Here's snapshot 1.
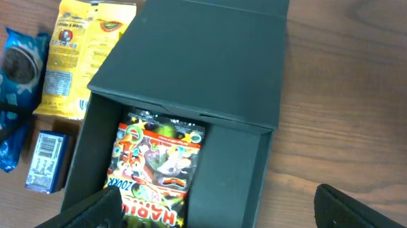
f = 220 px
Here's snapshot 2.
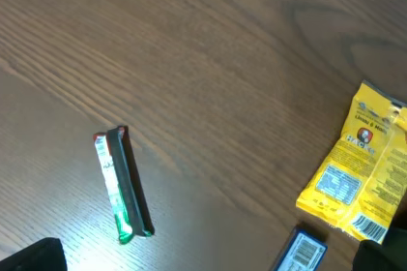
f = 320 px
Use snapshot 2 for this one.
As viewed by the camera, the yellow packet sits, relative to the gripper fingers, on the right.
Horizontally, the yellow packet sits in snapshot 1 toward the left.
